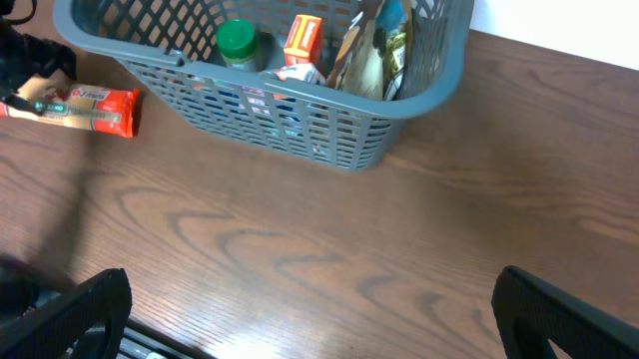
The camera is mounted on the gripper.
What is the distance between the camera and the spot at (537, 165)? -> about 557 millimetres
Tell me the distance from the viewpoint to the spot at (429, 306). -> about 485 millimetres
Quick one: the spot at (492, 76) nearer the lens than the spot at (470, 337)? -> no
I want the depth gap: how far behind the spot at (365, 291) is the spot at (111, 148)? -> about 102 millimetres
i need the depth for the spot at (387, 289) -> about 495 millimetres
